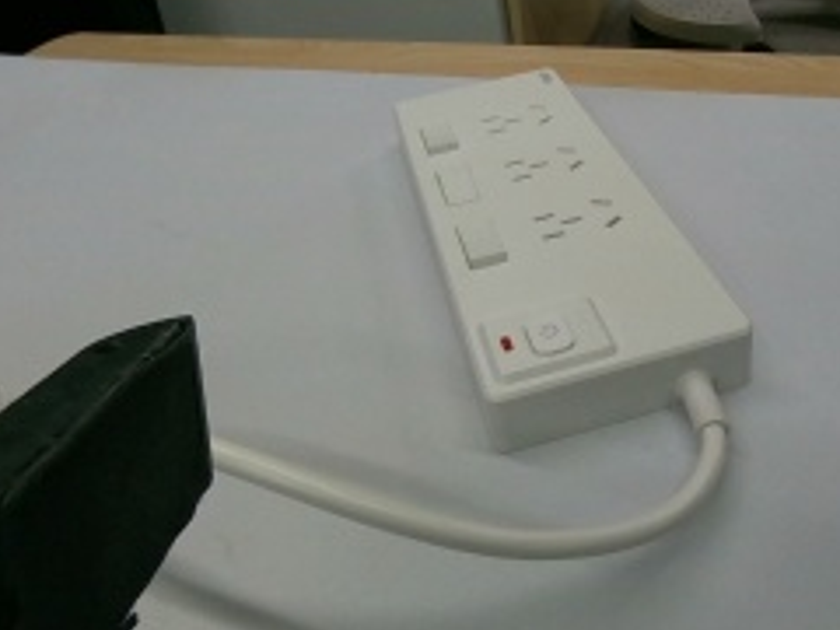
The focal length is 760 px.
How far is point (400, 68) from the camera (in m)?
0.533
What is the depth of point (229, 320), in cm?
30.9
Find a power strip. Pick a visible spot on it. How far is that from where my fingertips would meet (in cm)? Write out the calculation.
Where the fingertips would meet: pixel (544, 352), depth: about 11.2 cm
Power strip: pixel (596, 309), depth: about 24.7 cm
Ahead = object depth - fingertip depth = 24.7 - 11.2 = 13.5 cm
Right of the fingertips: about 2.8 cm
Down from the fingertips: about -0.4 cm
Distance = sqrt(ahead^2 + right^2 + down^2) = sqrt(13.5^2 + 2.8^2 + (-0.4)^2) = 13.8 cm
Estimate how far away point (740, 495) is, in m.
0.216
